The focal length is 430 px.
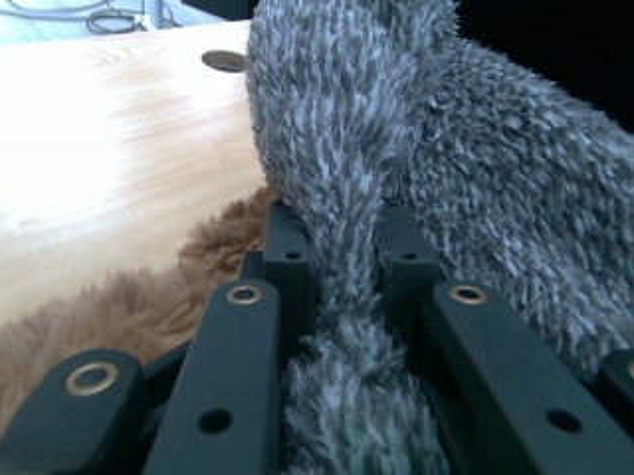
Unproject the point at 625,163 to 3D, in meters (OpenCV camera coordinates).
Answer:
(0.080, -0.019, 0.114)

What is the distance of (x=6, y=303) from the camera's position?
0.608 ft

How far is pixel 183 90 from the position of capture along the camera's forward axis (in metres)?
0.352

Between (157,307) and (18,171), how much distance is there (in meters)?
0.131

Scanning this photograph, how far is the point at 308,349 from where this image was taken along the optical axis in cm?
8.6

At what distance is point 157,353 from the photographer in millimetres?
183

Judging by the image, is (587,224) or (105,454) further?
(587,224)

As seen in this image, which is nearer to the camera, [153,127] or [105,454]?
[105,454]

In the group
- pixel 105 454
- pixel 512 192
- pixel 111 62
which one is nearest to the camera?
pixel 105 454

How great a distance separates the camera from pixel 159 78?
1.175 ft

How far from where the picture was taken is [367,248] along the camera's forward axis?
9.4 cm

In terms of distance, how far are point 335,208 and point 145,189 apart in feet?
0.645

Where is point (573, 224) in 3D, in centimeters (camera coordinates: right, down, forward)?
(6.7, -0.3, 11.3)

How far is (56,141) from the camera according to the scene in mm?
271

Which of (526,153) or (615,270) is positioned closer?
(615,270)

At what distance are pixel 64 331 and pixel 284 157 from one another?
144 mm

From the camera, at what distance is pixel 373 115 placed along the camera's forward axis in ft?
0.341

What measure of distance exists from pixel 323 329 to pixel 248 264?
0.074 feet

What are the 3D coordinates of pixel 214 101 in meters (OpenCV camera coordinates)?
(-0.084, -0.112, 0.349)

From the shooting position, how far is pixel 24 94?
30.1 cm

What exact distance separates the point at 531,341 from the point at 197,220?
21.0cm

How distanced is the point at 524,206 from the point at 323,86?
0.211ft

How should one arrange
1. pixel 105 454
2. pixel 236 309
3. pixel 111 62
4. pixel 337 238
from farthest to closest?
pixel 111 62 > pixel 337 238 > pixel 236 309 > pixel 105 454
